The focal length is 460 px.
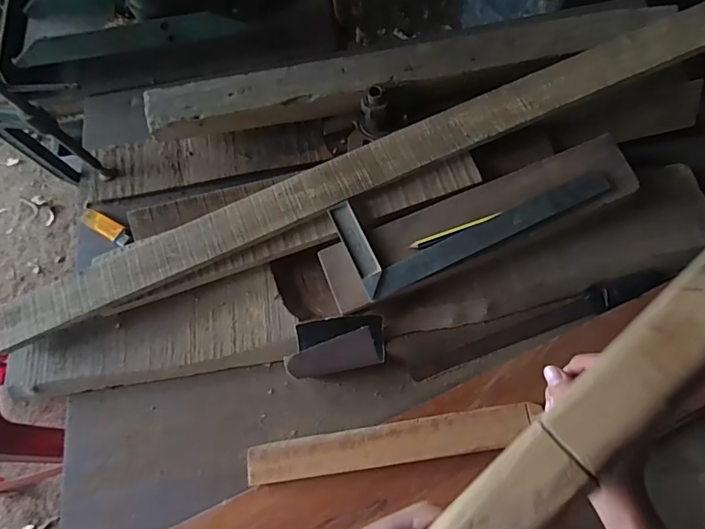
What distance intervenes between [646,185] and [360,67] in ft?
1.25

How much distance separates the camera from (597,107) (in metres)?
0.53

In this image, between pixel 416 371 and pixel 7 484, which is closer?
pixel 416 371

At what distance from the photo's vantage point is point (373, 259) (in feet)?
1.68

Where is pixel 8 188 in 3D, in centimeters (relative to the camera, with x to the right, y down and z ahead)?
(-119.9, -26.7, 167.0)

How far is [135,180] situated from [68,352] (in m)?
0.24

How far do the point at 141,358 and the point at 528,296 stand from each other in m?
0.46

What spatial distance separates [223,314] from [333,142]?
0.883 feet

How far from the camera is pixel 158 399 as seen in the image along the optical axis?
1.826ft

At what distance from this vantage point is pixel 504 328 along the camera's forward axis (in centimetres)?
53.1

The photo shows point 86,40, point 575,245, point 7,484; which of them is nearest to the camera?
point 575,245

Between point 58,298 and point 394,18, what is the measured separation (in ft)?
5.14

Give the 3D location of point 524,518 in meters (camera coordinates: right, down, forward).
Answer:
(0.076, 0.112, 0.201)

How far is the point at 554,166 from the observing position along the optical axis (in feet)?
1.70

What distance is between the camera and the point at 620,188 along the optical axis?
1.658 feet

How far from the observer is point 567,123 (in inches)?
21.14

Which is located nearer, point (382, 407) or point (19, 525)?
point (382, 407)

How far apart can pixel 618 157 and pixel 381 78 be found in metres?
0.30

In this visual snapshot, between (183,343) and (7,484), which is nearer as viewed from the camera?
(183,343)

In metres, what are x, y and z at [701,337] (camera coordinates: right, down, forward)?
(0.161, 0.034, 0.205)

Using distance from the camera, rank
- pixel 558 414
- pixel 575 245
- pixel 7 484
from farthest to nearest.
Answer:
pixel 7 484
pixel 575 245
pixel 558 414

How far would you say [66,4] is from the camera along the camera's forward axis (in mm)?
698

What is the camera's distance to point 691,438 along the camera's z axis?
0.47m
